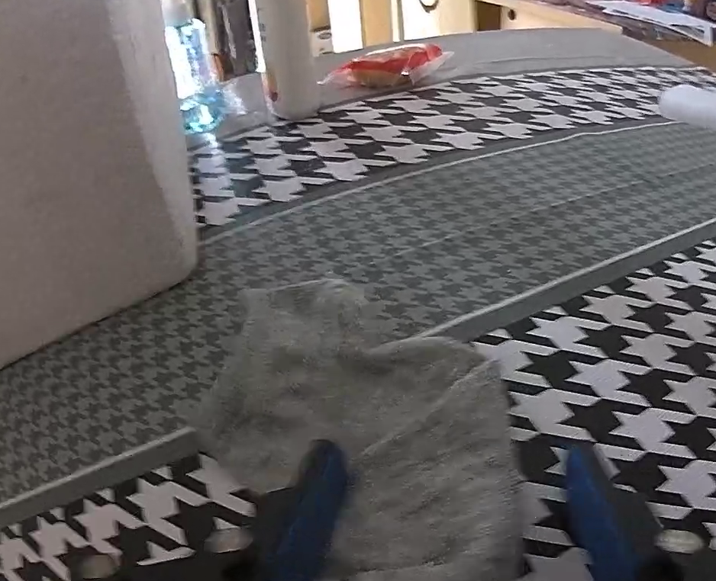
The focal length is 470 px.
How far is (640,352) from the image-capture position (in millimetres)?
141

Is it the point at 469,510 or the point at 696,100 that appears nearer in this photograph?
the point at 469,510

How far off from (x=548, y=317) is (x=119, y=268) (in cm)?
17.6

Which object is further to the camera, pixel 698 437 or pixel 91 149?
pixel 91 149

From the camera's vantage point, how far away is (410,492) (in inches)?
4.45

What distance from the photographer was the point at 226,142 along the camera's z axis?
32.0cm

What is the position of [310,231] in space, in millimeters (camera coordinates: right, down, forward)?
(-23, -27, 218)

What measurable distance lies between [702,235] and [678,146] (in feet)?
0.358

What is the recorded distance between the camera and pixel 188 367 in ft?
0.551

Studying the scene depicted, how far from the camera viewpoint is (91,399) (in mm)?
164

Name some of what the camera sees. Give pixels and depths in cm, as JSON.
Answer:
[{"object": "grey sock", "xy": [374, 454], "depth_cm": 12.4}]

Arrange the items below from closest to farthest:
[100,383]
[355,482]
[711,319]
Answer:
[355,482]
[711,319]
[100,383]

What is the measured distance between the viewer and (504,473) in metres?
0.109

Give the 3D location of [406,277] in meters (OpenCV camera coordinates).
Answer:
(0.019, -0.005, 0.185)

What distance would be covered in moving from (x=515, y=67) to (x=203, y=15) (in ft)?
11.298

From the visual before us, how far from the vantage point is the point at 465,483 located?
0.109 meters

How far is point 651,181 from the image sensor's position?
21.8 centimetres

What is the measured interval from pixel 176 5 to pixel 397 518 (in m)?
0.359
